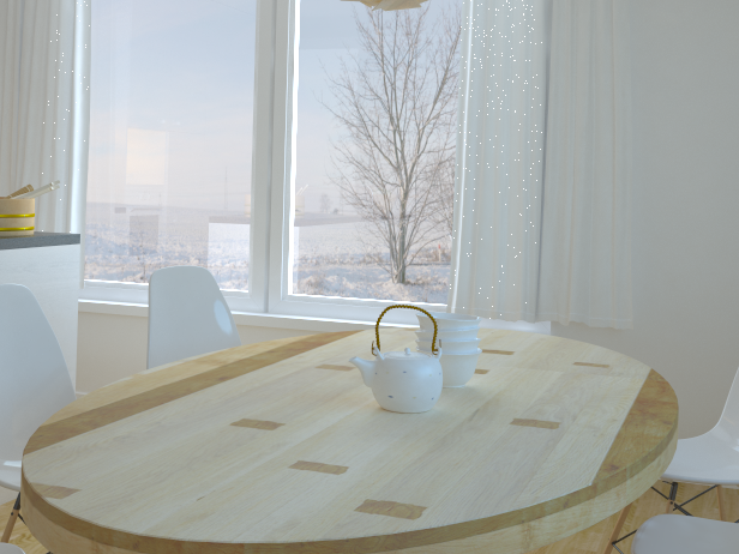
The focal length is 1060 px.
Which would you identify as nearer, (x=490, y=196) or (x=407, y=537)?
(x=407, y=537)

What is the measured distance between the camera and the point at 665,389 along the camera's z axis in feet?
8.30

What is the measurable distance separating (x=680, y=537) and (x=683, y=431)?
225cm

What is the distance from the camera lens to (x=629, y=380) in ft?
8.59

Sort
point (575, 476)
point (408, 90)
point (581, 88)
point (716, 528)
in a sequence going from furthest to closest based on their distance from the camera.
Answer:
point (408, 90) > point (581, 88) > point (716, 528) > point (575, 476)

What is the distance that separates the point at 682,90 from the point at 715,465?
1.92 m

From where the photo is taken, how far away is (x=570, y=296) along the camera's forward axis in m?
4.46

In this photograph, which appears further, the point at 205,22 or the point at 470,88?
the point at 205,22

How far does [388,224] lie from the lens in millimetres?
4927

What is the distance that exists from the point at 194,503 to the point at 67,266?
2.76m

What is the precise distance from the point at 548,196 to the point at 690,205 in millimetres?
567

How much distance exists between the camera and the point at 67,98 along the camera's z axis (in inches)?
208

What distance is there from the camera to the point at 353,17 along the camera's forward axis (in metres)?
4.91

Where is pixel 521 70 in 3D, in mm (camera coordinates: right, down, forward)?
(646, -878, 4478)

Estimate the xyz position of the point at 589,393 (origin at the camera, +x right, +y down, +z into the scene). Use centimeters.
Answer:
(49, 26, 244)

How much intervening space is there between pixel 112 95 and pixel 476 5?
199 cm

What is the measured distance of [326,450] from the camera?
185cm

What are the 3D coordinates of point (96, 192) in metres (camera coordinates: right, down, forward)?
(-1.41, -0.43, 5.43)

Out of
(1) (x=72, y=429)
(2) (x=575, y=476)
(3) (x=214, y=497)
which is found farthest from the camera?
(1) (x=72, y=429)

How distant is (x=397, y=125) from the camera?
16.0 ft

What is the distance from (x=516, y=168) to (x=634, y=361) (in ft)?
5.74

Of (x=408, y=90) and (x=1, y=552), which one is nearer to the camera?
(x=1, y=552)

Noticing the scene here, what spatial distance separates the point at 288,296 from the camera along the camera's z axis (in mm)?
5101
